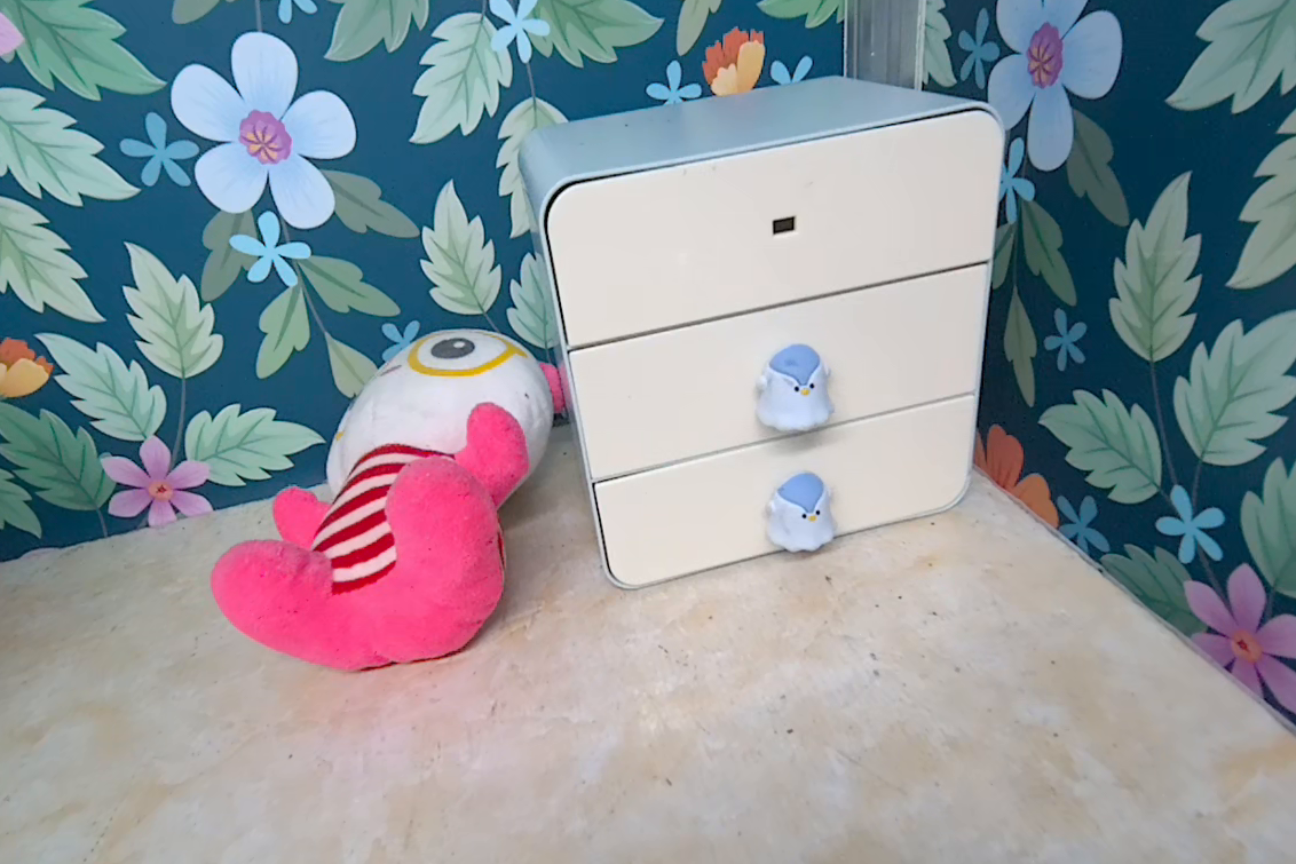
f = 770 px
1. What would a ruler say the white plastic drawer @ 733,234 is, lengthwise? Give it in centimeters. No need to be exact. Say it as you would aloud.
Seventeen centimetres.
